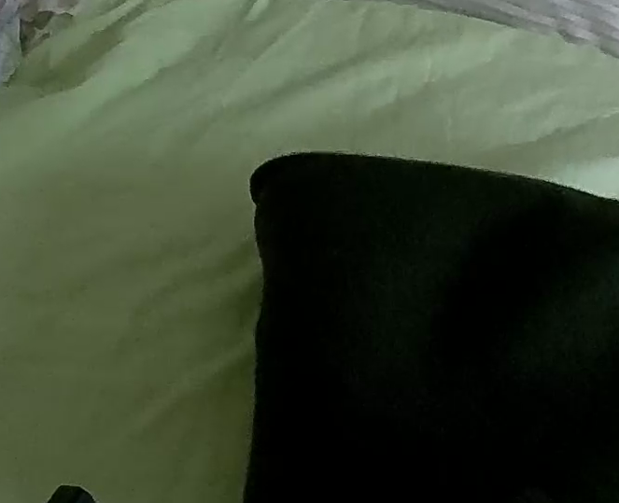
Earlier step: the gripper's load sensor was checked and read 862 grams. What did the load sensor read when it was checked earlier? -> 862 grams
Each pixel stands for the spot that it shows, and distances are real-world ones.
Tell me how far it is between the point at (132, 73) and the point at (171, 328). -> 7.6 inches
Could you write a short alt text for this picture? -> A dark object with a rounded corner in front of a wrinkled, pale fabric surface.
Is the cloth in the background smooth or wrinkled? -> Slightly wrinkled
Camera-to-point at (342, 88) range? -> 13.3 inches
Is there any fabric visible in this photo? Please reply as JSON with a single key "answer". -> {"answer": "yes"}
